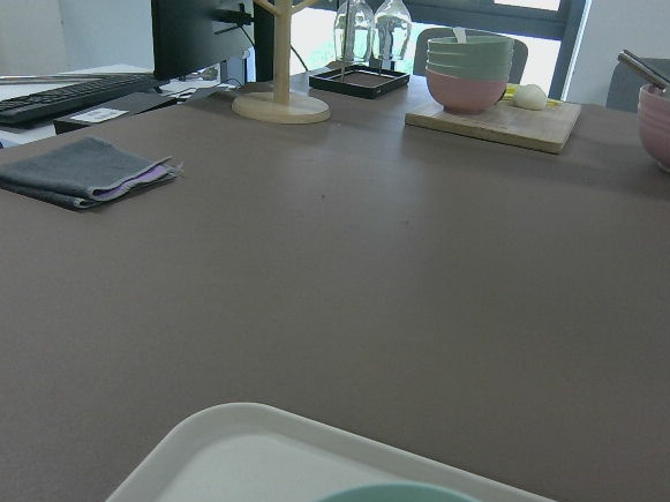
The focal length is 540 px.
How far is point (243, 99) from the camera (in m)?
0.815
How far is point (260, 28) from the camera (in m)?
1.051
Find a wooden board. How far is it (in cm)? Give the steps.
Pixel: (544, 129)
Opposite edges: (405, 119), (571, 128)
Apparent size = √((571 - 405)² + (128 - 119)²) = 166 px
True size ≈ 25.8 cm
Depth = focal length · true size / apparent size = 540 · 25.8 / 166 = 83.9 cm
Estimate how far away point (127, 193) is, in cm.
50.2
